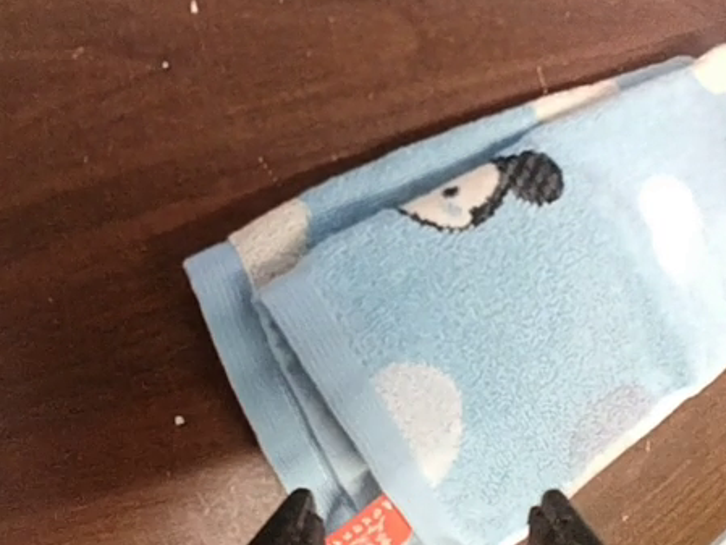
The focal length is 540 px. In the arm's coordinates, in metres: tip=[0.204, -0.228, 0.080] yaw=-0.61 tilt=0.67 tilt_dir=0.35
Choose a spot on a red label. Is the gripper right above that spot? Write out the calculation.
Red label: at (380, 529)
Where the gripper would land: (352, 450)
Error right in the image ≈ 0.009 m
Error up in the image ≈ -0.027 m
Image right, in the arm's axes = (cos(yaw), sin(yaw)) = (cos(-0.61), sin(-0.61)) = (0.820, -0.573)
Image up, in the arm's axes = (-sin(yaw), cos(yaw)) = (0.573, 0.820)
Move = error right × image right + error up × image up = 0.009 × (0.820, -0.573) + (-0.027) × (0.573, 0.820) = (-0.008, -0.027) m
New position = tip + move = (0.204, -0.228) + (-0.008, -0.027) = (0.196, -0.255) m
Length of the move = √((-0.008)² + (-0.027)²) = 0.028 m
Lined up (within 0.02 m)? 0.028 ≥ 0.02, so no
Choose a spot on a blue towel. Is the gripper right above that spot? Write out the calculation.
Blue towel: at (456, 327)
Where the gripper would land: (352, 450)
Error right in the image ≈ 0.032 m
Error up in the image ≈ 0.032 m
Image right, in the arm's axes = (cos(yaw), sin(yaw)) = (cos(-0.61), sin(-0.61)) = (0.820, -0.573)
Image up, in the arm's axes = (-sin(yaw), cos(yaw)) = (0.573, 0.820)
Move = error right × image right + error up × image up = 0.032 × (0.820, -0.573) + 0.032 × (0.573, 0.820) = (0.045, 0.008) m
New position = tip + move = (0.204, -0.228) + (0.045, 0.008) = (0.249, -0.220) m
Length of the move = √(0.045² + 0.008²) = 0.046 m
Lined up (within 0.02 m)? 0.046 ≥ 0.02, so no
